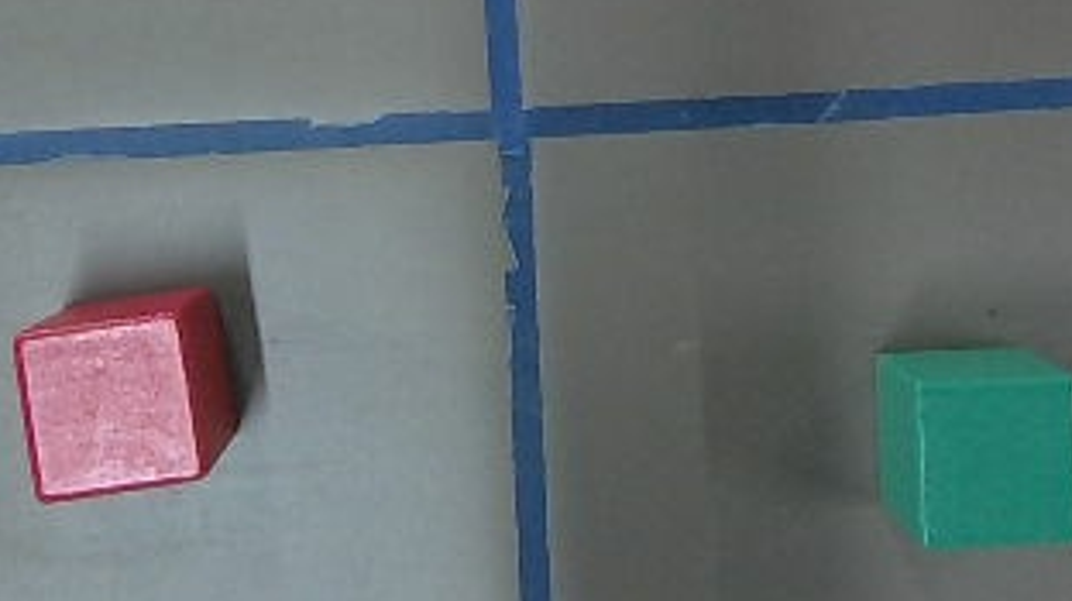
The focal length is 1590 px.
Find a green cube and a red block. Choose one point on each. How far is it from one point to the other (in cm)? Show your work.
Green cube: at (977, 424), depth ≈ 46.3 cm
Red block: at (132, 406), depth ≈ 45.0 cm
Offset in the image plane ≈ 24.2 cm
Depth offset = 46.3 − 45.0 = 1.3 cm
Straight-line distance = √(offset in the image plane² + depth offset²) = √(24.2² + 1.3²) = 24.2 cm
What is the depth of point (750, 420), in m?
0.51
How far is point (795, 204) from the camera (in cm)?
51.0
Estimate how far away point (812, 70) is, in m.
0.51
